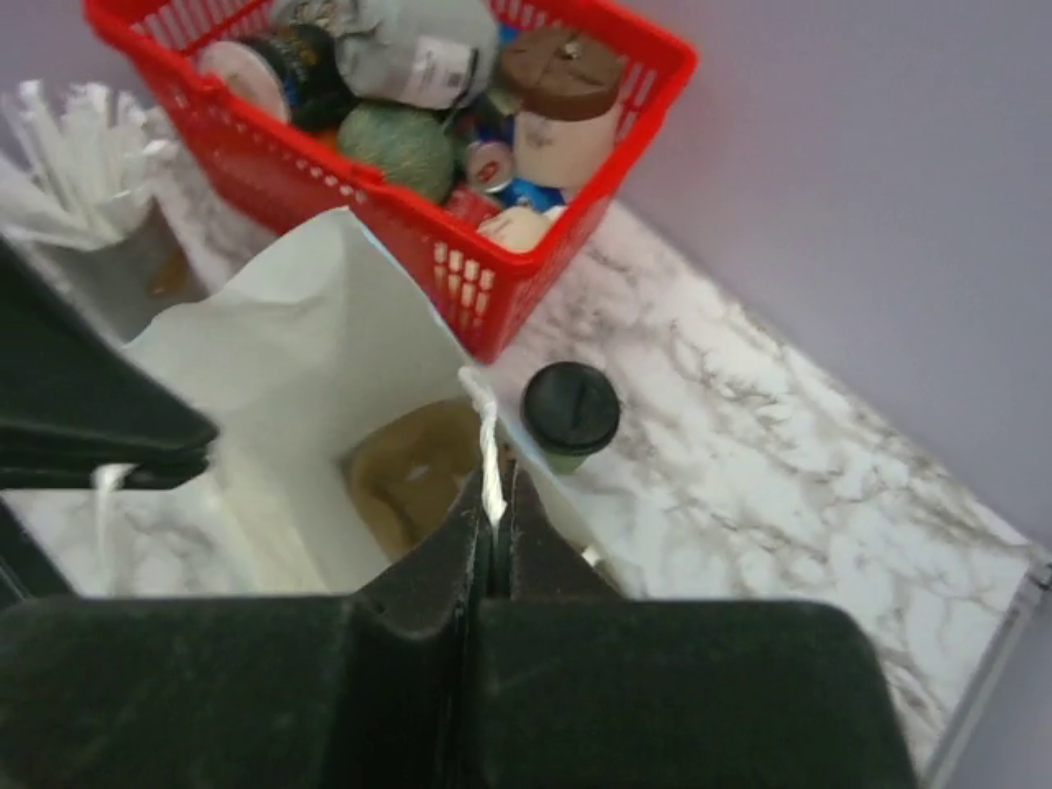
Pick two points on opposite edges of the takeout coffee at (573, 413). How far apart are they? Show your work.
Actual span ≈ 8.8 cm
Edges: (543, 368), (598, 451)
Apparent span = √((598 - 543)² + (451 - 368)²) = 100 px
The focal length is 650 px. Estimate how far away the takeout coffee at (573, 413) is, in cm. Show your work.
Depth = focal length × actual span / apparent span = 650 × 8.8 / 100 = 57.2 cm
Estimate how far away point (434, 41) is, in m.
0.569
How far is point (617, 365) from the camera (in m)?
0.724
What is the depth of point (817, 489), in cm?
69.2
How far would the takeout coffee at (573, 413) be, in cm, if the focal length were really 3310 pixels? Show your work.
Depth = focal length × actual span / apparent span = 3310 × 8.8 / 100 = 291.3 cm
